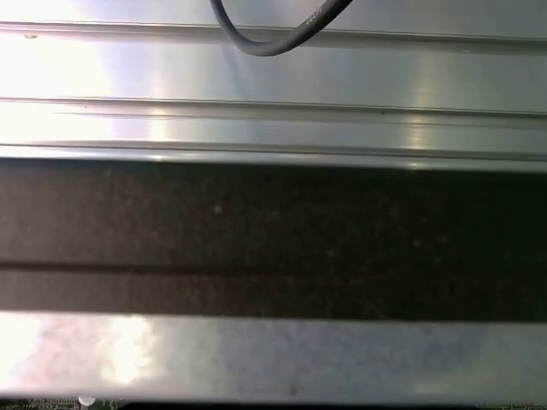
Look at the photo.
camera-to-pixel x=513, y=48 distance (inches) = 8
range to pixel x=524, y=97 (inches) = 9
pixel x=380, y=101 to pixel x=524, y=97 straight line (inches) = 3
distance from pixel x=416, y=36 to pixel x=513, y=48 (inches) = 2
